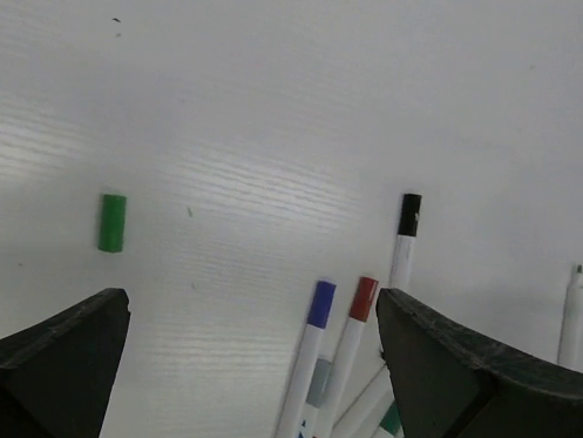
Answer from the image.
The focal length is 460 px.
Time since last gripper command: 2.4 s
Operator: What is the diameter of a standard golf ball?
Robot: A standard golf ball is about 43 mm in diameter.
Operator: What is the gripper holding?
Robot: The gripper isn't holding anything between its fingers.
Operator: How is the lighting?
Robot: Dim and greyish
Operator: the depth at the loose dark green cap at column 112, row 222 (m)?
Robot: 0.24 m
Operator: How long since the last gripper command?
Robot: It has been 2.4 s since the last gripper command.
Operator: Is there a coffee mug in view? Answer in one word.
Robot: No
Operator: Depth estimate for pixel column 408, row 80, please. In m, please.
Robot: 0.33 m
